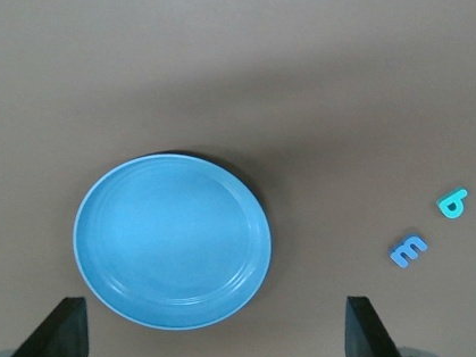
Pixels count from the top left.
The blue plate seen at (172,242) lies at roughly 461 millimeters from the camera.
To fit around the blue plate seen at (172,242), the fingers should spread 197 millimeters.
